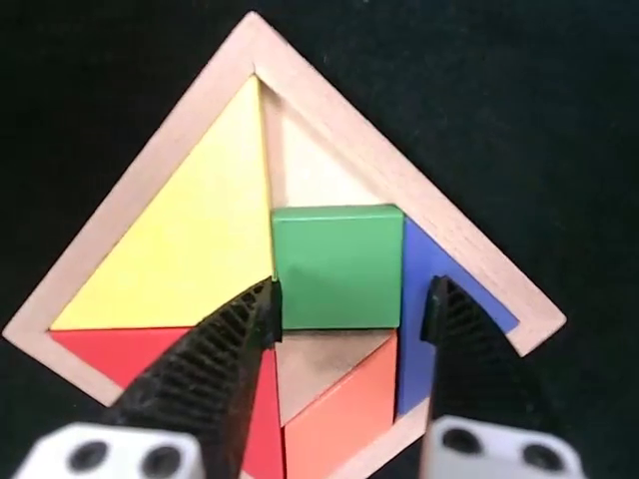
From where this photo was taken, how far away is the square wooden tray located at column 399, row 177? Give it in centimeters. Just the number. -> 12
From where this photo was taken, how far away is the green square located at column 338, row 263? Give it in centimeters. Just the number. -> 13
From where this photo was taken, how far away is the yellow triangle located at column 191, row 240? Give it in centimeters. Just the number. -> 13
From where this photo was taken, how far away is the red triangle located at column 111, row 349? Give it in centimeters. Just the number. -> 14
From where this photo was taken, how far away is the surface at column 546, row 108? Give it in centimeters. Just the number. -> 12
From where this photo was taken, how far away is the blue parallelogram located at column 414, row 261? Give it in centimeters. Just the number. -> 13
